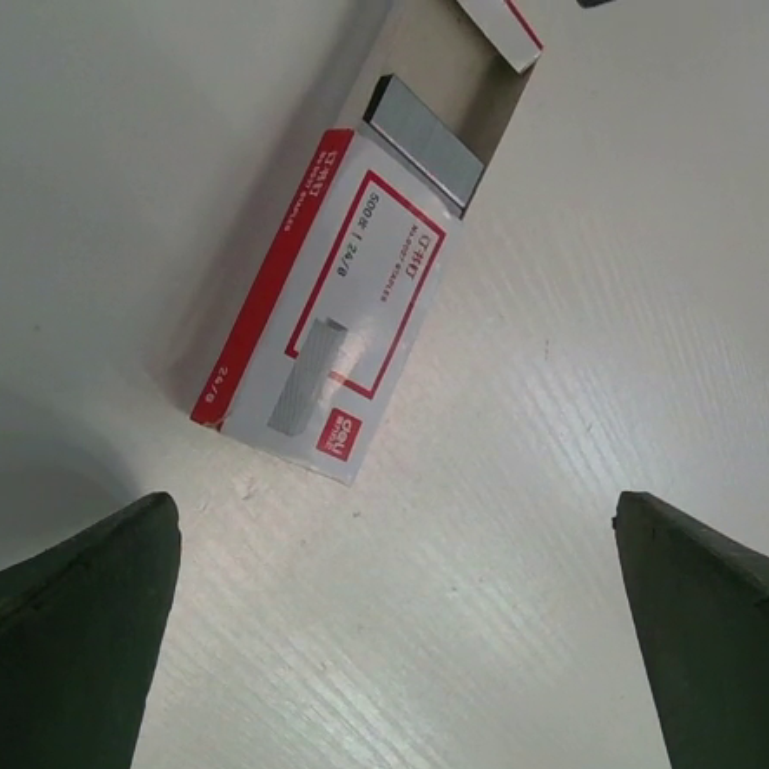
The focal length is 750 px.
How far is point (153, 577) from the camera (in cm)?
13.2
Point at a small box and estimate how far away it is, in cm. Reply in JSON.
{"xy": [306, 372], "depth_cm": 15.8}
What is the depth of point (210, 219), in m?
0.15
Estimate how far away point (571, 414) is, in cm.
24.2
